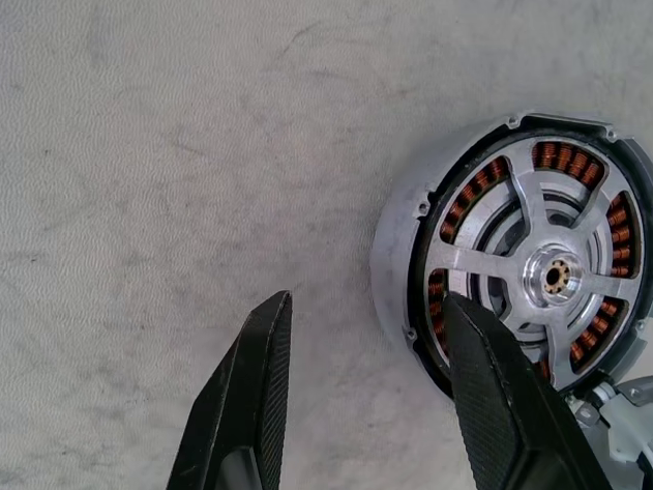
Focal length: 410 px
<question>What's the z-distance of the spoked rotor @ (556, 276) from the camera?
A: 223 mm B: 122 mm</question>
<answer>B</answer>
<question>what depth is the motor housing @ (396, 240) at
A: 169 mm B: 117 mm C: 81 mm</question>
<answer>B</answer>
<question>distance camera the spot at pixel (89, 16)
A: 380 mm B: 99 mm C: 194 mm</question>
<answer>B</answer>
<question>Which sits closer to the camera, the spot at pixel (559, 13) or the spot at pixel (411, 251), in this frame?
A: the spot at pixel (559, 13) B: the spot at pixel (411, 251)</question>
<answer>B</answer>
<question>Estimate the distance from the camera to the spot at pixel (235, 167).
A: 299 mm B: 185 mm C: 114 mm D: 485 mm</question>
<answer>C</answer>
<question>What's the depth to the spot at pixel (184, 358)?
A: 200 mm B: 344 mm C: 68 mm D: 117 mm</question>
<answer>D</answer>
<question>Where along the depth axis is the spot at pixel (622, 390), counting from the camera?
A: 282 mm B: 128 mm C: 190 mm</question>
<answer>B</answer>
